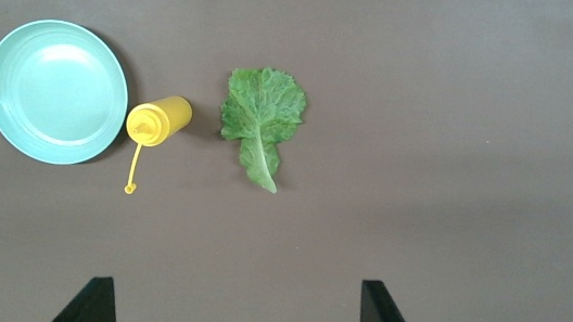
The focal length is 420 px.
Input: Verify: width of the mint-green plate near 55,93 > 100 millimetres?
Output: yes
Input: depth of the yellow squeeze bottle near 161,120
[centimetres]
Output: 45.4 centimetres
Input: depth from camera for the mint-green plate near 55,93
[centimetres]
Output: 59.2 centimetres
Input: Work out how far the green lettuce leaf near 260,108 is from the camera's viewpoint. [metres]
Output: 0.574 metres
